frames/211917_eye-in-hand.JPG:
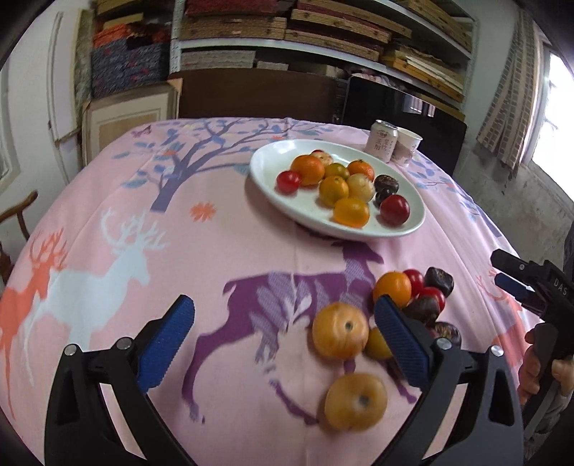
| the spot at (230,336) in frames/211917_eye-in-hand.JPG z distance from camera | 15.1 cm |
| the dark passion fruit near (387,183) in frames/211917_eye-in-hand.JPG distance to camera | 31.1 cm |
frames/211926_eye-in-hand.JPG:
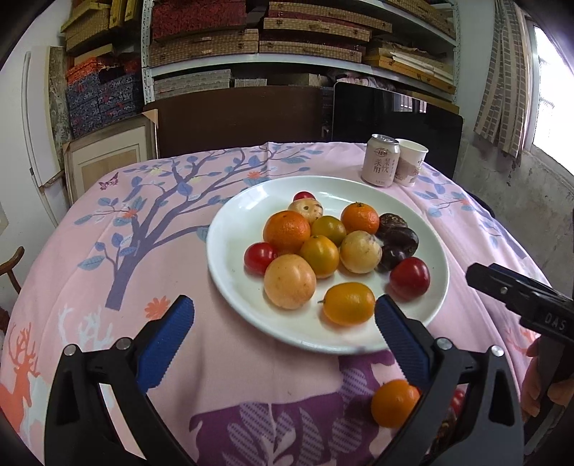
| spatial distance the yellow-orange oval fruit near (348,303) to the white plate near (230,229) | 14.4 cm |
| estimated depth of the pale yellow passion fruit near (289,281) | 16.5 cm |
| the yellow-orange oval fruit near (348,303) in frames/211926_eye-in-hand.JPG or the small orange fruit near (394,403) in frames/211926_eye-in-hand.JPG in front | the small orange fruit |
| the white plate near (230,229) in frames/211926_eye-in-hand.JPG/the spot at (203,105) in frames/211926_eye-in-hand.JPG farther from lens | the spot at (203,105) in frames/211926_eye-in-hand.JPG |
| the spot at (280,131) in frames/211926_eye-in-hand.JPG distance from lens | 100.2 cm |
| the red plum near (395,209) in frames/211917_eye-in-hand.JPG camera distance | 24.4 cm |
